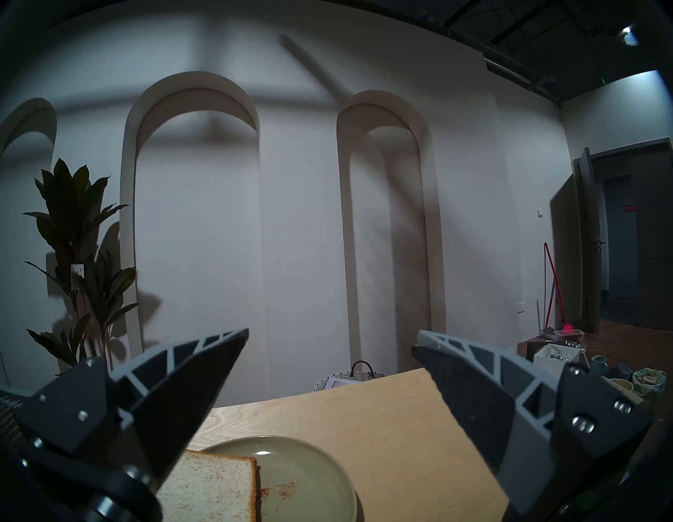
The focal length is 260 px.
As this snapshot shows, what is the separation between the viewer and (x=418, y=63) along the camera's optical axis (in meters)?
1.89

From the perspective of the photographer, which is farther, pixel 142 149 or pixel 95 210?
pixel 142 149

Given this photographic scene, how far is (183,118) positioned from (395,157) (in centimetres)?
156.7

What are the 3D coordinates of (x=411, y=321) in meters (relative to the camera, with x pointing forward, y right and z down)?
(2.024, 0.624, 0.482)

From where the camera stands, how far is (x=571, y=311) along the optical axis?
2808 mm

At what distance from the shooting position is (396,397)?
1.365ft

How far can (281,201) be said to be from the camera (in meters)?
1.53

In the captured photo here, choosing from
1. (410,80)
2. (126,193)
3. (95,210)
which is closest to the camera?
(95,210)

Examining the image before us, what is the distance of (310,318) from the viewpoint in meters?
1.58

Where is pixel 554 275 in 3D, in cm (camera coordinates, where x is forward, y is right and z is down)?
(254.2, 246.7, 14.7)

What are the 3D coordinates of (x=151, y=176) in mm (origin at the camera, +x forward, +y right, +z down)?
(1467, -1136, -537)

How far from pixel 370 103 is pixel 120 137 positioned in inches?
67.32

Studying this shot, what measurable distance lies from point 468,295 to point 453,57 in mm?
2140

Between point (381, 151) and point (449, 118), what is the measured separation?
0.65 metres

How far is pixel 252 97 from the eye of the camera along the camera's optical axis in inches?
58.29

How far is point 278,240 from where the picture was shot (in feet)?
5.01

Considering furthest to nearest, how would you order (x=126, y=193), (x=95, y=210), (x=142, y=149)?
(x=142, y=149) → (x=126, y=193) → (x=95, y=210)

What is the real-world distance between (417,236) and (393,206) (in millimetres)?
321

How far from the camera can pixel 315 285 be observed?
62.85 inches

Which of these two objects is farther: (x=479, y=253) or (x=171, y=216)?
(x=479, y=253)

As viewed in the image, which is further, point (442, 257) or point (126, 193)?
point (442, 257)

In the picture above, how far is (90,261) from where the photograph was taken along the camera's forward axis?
1.12 metres

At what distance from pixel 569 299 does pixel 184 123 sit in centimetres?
438.3
